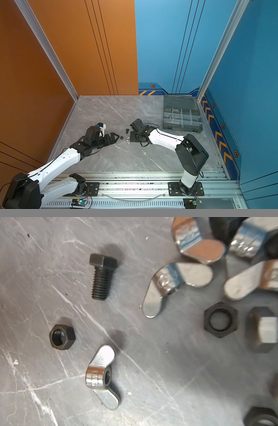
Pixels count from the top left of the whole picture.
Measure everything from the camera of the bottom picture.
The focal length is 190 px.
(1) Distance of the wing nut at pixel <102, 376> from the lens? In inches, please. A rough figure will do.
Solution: 6 in, roughly.
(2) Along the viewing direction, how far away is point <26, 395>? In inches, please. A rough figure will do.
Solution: I'd estimate 8 in.
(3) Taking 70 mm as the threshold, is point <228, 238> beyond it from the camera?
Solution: Yes.
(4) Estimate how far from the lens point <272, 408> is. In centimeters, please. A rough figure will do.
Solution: Somewhere near 13 cm.
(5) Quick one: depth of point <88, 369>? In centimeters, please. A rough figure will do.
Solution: The camera is 16 cm from point <88, 369>.
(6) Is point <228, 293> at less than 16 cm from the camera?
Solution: Yes.
